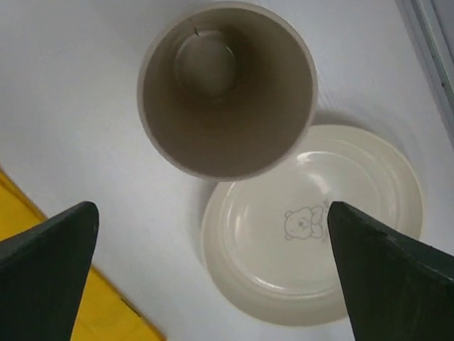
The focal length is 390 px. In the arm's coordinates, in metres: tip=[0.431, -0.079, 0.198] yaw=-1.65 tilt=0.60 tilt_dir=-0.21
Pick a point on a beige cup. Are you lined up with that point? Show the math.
Beige cup: pixel (227, 85)
Going straight down, the gripper lands at: (204, 164)
Gap right in the picture ~ 0.024 m
Gap up in the picture ~ 0.028 m
Picture right, in the arm's axes = (cos(yaw), sin(yaw)) = (cos(-1.65), sin(-1.65)) = (-0.079, -0.997)
Picture up, in the arm's axes = (-sin(yaw), cos(yaw)) = (0.997, -0.079)
Move = gap right * picture right + gap up * picture up = 0.024 * (-0.079, -0.997) + 0.028 * (0.997, -0.079) = (0.026, -0.026) m
Target = tip + move = (0.431, -0.079) + (0.026, -0.026) = (0.457, -0.105) m
Length of the move = sqrt(0.026**2 + (-0.026)**2) = 0.037 m
Lined up (within 0.02 m)? 0.037 >= 0.02, so no
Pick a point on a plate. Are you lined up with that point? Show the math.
Plate: pixel (266, 249)
Going straight down, the gripper lands at: (204, 164)
Gap right in the picture ~ 0.063 m
Gap up in the picture ~ -0.122 m
Picture right, in the arm's axes = (cos(yaw), sin(yaw)) = (cos(-1.65), sin(-1.65)) = (-0.079, -0.997)
Picture up, in the arm's axes = (-sin(yaw), cos(yaw)) = (0.997, -0.079)
Move = gap right * picture right + gap up * picture up = 0.063 * (-0.079, -0.997) + (-0.122) * (0.997, -0.079) = (-0.127, -0.053) m
Target = tip + move = (0.431, -0.079) + (-0.127, -0.053) = (0.304, -0.132) m
Length of the move = sqrt((-0.127)**2 + (-0.053)**2) = 0.138 m
Lined up (within 0.02 m)? 0.138 >= 0.02, so no
